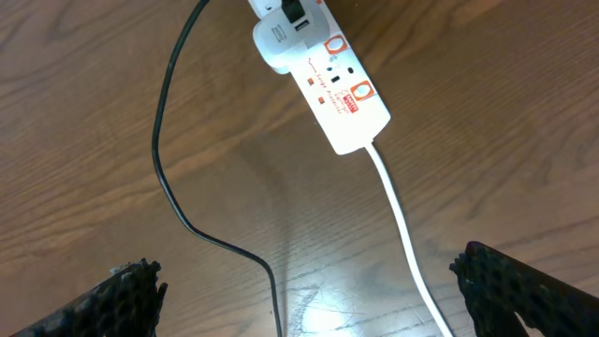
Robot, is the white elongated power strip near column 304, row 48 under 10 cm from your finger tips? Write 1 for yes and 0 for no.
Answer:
0
